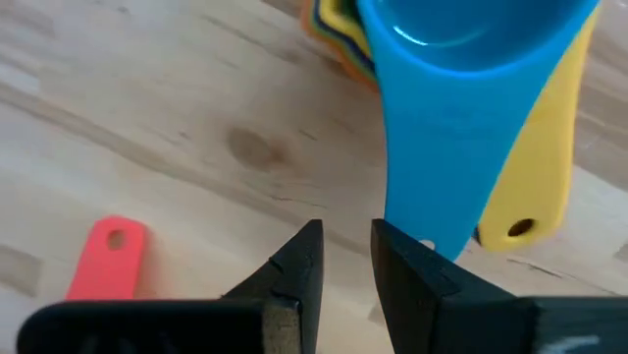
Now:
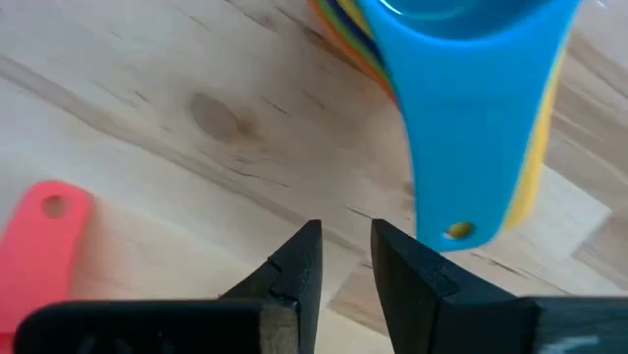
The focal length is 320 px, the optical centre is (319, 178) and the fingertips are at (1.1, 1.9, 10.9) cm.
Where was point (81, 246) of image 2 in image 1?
[141, 274]
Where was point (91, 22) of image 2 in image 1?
[138, 73]
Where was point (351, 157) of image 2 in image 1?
[380, 175]
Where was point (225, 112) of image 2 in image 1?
[259, 142]
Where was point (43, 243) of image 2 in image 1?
[109, 273]
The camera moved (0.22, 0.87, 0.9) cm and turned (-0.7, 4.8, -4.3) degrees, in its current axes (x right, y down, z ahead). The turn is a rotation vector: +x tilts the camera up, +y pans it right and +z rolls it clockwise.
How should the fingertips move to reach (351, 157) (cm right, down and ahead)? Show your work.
In image 1: (380, 175)
Lens distortion: small
Without the rotation = (380, 175) rotated by (0.7, -4.8, 4.3) degrees = (353, 175)
Shift in y = 175 - 157 = 18 px
Pixels from centre = 175 - 178 = -3 px
Depth = (focal length × move down - pixels from centre × move ahead) / shift = (320 × 0.87 - (-3) × 0.9) / 18 = (278.4 - (-2.7)) / 18 = 281.1 / 18 = 15.6 cm
Right of the camera = (x - centre x) × depth / focal length = (351 - 319) × 15.6 / 320 = 1.6 cm
Down from the camera = (y - centre y) × depth / focal length = (157 - 178) × 15.6 / 320 = -1.0 cm
Offset = (right, down, depth) - fingertips = (1.6, -1.0, 15.6) - (1.1, 1.9, 10.9) = (0.5, -2.9, 4.7) cm
Would closing now pinch that exact spot? no
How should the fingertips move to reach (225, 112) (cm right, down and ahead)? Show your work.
In image 1: (259, 142)
Lens distortion: small
Without the rotation = (259, 142) rotated by (0.7, -4.8, 4.3) degrees = (234, 132)
Shift in y = 132 - 112 = 20 px
Pixels from centre = 132 - 178 = -46 px
Depth = (focal length × move down - pixels from centre × move ahead) / shift = (320 × 0.87 - (-46) × 0.9) / 20 = (278.4 - (-41.4)) / 20 = 319.8 / 20 = 16.0 cm
Right of the camera = (x - centre x) × depth / focal length = (225 - 319) × 16.0 / 320 = -4.7 cm
Down from the camera = (y - centre y) × depth / focal length = (112 - 178) × 16.0 / 320 = -3.3 cm
Offset = (right, down, depth) - fingertips = (-4.7, -3.3, 16.0) - (1.1, 1.9, 10.9) = (-5.8, -5.2, 5.1) cm
Would closing now pinch that exact spot? no
